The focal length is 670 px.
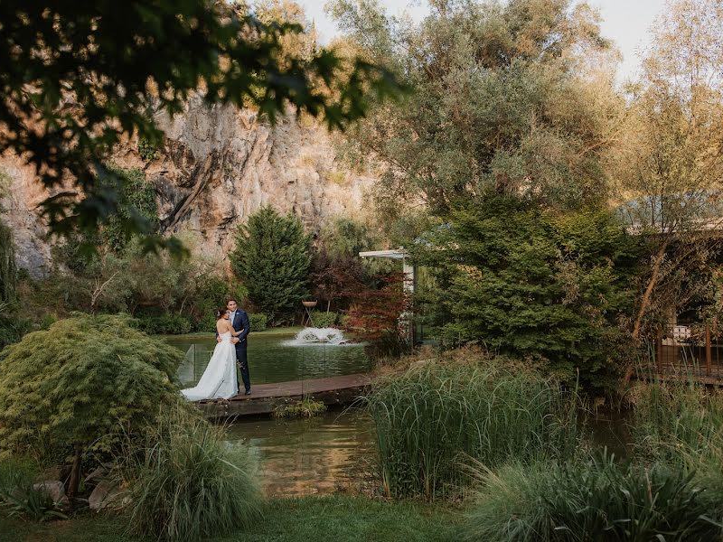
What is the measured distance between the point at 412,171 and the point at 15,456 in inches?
468

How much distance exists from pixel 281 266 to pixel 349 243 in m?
4.10

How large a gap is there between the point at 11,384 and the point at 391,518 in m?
4.18

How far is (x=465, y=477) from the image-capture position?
6.67 meters

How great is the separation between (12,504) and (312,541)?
2899 millimetres

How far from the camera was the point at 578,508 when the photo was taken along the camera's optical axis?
451 cm

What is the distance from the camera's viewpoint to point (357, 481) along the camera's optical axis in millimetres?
7590

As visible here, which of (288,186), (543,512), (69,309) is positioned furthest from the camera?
(288,186)

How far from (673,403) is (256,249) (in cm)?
2886

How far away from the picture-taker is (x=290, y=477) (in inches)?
321

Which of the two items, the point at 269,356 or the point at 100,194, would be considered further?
the point at 269,356

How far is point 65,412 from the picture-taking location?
630cm

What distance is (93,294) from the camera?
27402 millimetres

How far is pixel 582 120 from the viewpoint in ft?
57.8

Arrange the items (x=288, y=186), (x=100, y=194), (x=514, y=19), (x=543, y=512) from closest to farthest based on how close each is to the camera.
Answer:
(x=100, y=194)
(x=543, y=512)
(x=514, y=19)
(x=288, y=186)

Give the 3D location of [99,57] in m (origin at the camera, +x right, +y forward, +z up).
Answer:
(-1.10, 2.77, 0.90)

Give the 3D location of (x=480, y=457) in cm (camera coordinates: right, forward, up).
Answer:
(116, 653, -182)

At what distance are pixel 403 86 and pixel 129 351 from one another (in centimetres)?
532

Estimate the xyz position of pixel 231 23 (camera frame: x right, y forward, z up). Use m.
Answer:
(-0.49, 2.49, 0.93)

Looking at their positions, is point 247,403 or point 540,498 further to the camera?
point 247,403

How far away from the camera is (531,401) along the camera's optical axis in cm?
683

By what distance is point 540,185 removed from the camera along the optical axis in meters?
16.4

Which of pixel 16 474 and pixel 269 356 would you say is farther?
pixel 269 356
